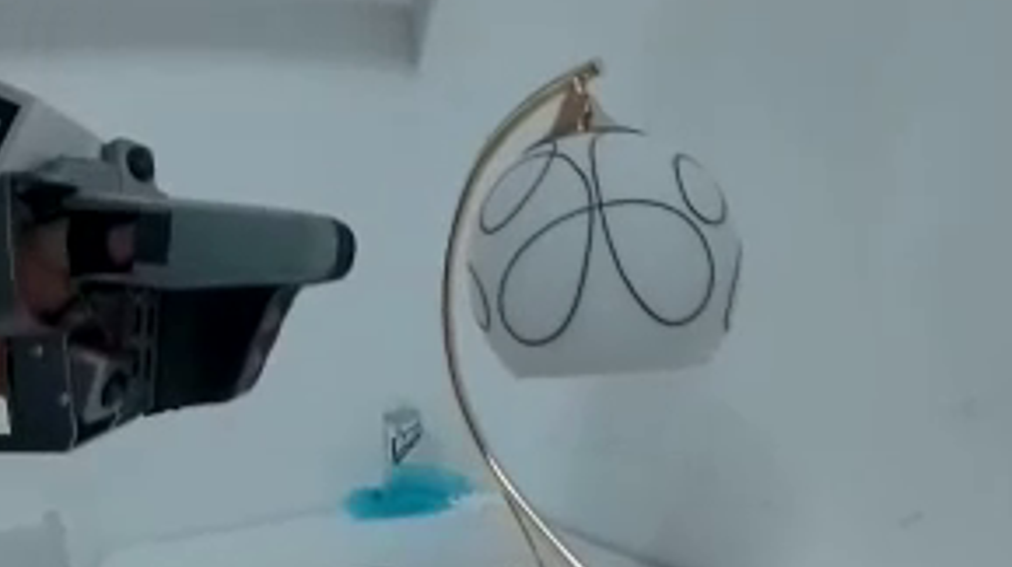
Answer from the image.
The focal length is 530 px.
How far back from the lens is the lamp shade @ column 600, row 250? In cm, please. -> 20.5 cm.
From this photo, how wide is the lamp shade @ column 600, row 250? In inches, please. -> 4.7 in.
